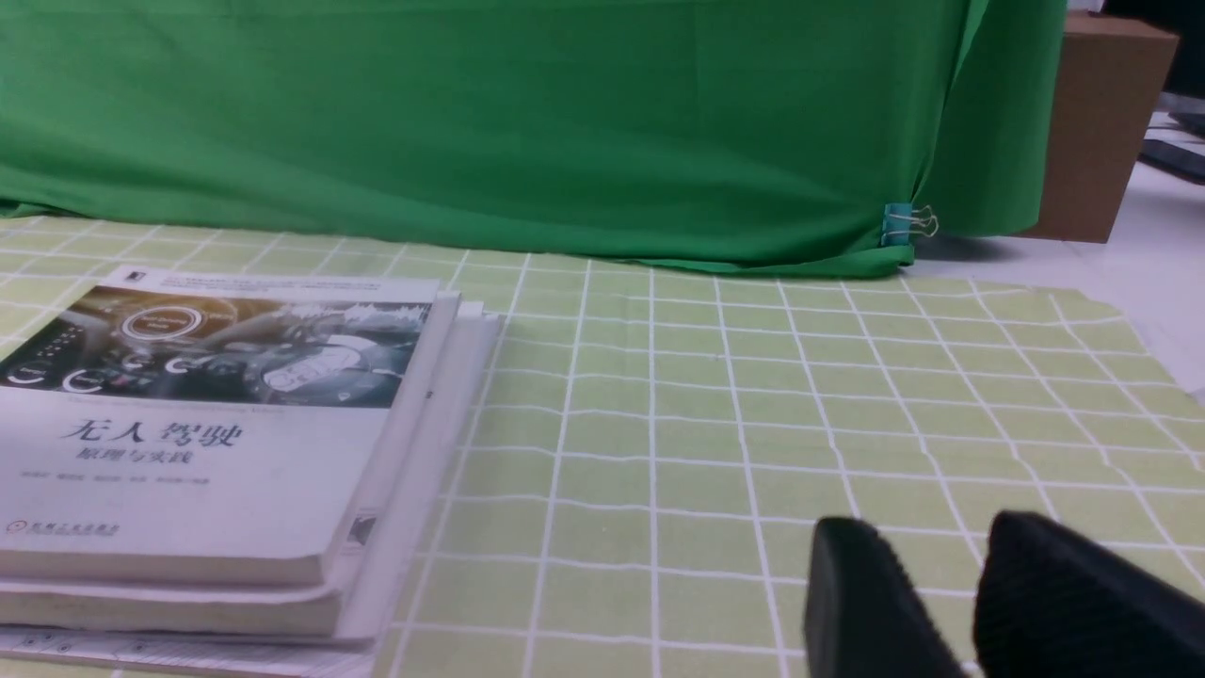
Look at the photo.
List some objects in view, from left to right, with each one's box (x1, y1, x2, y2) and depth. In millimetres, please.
- green cloth: [0, 0, 1063, 276]; 590 mm
- white book: [0, 266, 459, 587]; 369 mm
- white book: [0, 303, 497, 644]; 319 mm
- binder clip: [880, 202, 940, 247]; 613 mm
- brown cardboard box: [1020, 11, 1179, 243]; 618 mm

